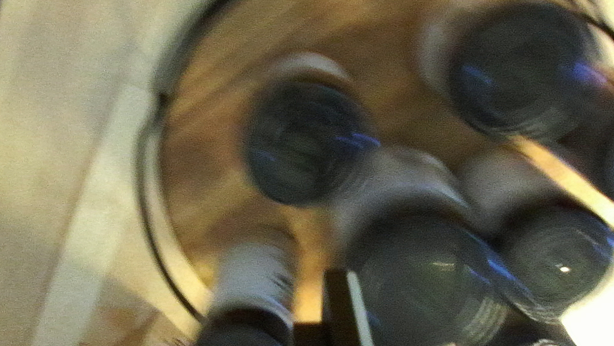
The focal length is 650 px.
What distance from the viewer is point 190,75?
32.0 centimetres

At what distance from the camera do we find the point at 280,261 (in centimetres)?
31.0

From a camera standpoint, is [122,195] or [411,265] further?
[122,195]

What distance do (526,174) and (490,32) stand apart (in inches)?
3.32

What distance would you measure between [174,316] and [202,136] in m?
0.126

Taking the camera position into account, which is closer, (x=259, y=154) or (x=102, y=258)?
(x=259, y=154)

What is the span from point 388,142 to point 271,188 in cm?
12.1

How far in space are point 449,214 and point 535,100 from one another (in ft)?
0.146

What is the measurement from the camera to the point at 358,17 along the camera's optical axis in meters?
0.311

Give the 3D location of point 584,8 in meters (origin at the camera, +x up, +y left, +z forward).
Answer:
(0.078, -0.134, 0.331)

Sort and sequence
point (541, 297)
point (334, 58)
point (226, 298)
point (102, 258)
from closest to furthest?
1. point (541, 297)
2. point (226, 298)
3. point (334, 58)
4. point (102, 258)

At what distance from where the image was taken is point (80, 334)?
39.3cm

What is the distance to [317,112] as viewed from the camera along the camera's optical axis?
215mm

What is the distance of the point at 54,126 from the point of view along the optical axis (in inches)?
13.94

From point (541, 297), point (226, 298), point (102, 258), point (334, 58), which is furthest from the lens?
point (102, 258)

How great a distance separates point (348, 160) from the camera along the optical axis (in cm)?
22.0

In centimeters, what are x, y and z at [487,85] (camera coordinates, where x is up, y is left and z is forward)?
(2.7, -5.6, 21.0)

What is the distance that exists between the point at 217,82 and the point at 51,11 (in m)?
0.097

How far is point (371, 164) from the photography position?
282 millimetres

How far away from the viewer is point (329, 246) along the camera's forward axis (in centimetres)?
34.6

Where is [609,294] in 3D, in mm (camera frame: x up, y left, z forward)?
(-72, -176, 381)

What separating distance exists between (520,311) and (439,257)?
0.228 feet

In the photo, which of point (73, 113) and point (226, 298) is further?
point (73, 113)
